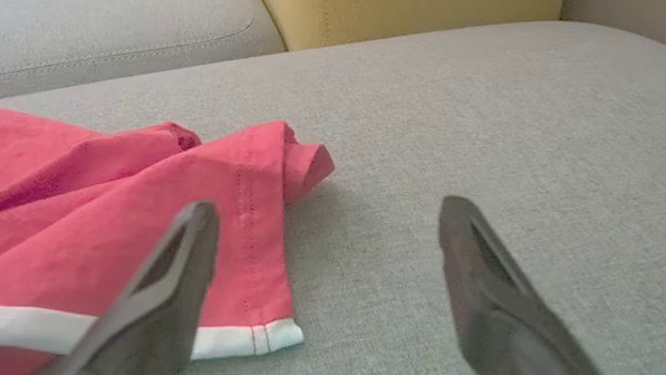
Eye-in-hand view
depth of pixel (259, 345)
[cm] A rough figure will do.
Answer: Roughly 20 cm from the viewpoint.
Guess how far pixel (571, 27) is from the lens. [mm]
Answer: I'd say 498 mm.
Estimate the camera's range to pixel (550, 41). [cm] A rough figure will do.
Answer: That's 45 cm.
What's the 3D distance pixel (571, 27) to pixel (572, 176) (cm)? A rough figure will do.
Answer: I'd say 28 cm.
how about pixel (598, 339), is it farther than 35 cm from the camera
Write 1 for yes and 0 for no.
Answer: 0
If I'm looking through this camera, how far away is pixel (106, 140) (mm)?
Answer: Its depth is about 228 mm.
